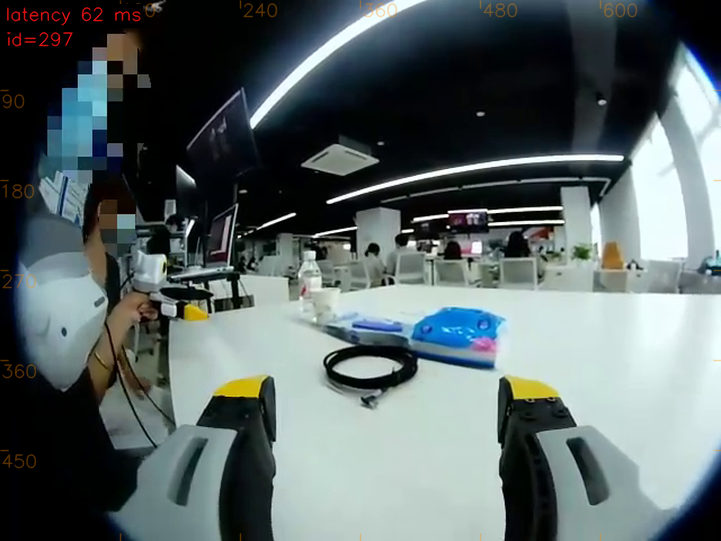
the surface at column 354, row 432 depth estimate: 18.7 cm
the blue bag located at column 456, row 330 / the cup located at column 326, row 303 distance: 32.8 cm
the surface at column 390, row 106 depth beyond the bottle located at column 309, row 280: 184.9 cm
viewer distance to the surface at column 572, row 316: 48.8 cm
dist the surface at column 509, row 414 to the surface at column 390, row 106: 318.5 cm
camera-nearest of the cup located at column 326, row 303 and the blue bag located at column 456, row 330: the blue bag
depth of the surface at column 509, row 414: 7.1 cm
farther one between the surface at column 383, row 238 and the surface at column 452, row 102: the surface at column 383, row 238
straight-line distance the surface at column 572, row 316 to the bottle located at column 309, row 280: 70.9 cm
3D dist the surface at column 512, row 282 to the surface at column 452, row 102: 229.2 cm
